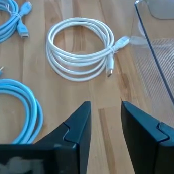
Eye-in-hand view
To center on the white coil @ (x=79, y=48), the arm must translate left.
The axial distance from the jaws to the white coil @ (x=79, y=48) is 254 mm.
